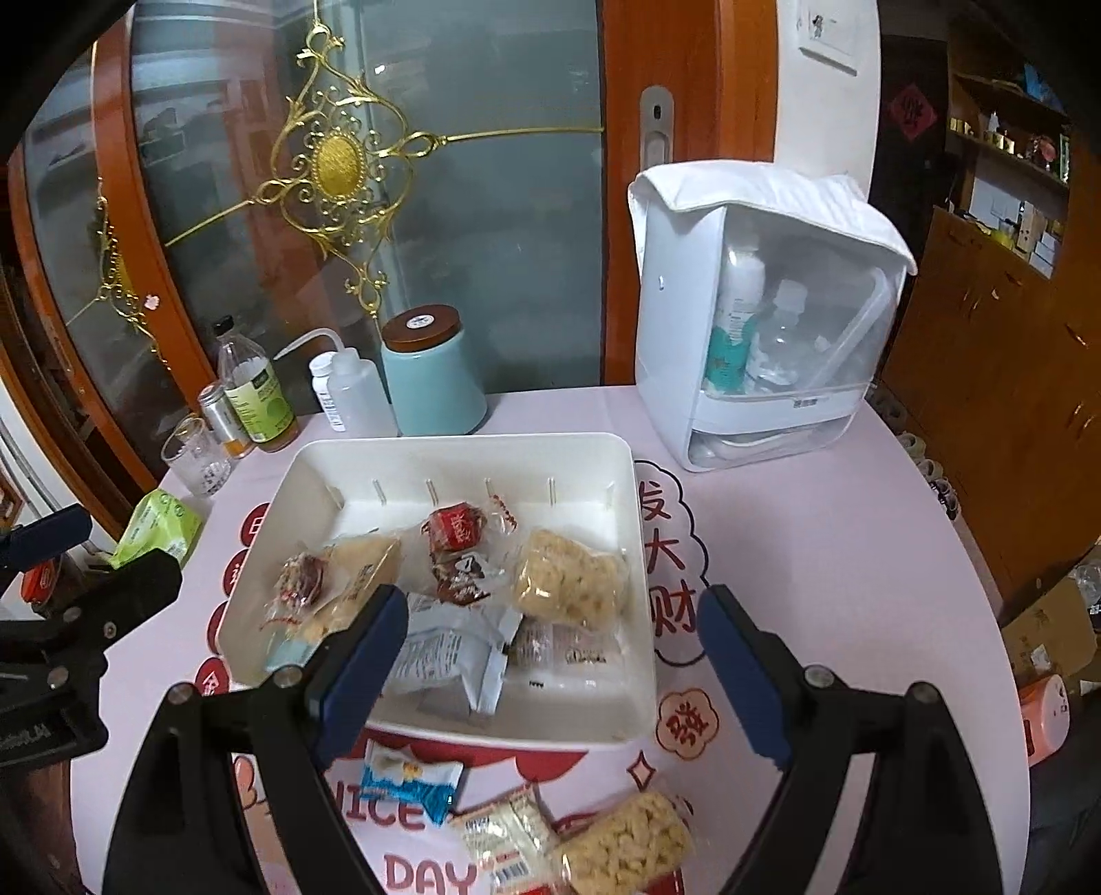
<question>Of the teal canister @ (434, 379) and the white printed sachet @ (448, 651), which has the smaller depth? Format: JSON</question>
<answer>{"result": "white printed sachet"}</answer>
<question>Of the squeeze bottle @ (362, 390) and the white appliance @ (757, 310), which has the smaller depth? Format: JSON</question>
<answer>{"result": "white appliance"}</answer>
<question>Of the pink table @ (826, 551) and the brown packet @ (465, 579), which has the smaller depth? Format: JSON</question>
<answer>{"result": "brown packet"}</answer>
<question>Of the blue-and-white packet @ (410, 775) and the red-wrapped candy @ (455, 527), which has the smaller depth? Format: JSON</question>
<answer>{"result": "blue-and-white packet"}</answer>
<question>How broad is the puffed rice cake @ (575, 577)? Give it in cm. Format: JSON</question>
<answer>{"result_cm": 7.8}</answer>
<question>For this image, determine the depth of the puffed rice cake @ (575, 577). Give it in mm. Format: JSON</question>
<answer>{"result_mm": 279}</answer>
